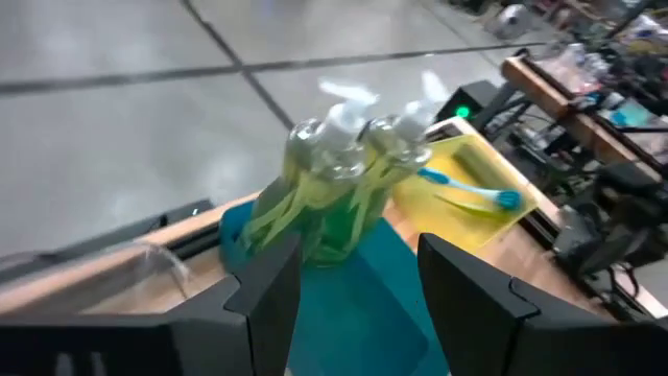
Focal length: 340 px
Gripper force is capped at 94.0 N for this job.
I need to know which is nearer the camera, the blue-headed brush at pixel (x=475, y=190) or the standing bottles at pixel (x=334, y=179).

the standing bottles

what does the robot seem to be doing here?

It looks like it's handling pump bottles on a blue tray, maybe picking one up or placing it.

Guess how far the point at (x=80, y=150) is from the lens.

4 feet

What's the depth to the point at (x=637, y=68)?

5 feet

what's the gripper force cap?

94.0 N

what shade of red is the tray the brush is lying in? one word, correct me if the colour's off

Yellow

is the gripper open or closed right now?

It's open, with a clear gap between the two black fingers.

